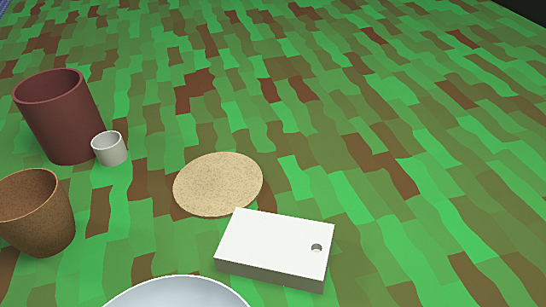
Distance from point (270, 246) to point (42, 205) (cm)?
18 cm
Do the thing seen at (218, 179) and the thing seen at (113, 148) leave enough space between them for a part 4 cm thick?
Yes
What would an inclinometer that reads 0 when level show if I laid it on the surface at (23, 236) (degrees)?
86°
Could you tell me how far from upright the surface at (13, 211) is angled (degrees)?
8°
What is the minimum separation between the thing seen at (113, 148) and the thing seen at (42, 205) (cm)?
7 cm
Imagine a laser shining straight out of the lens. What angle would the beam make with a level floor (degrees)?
42°
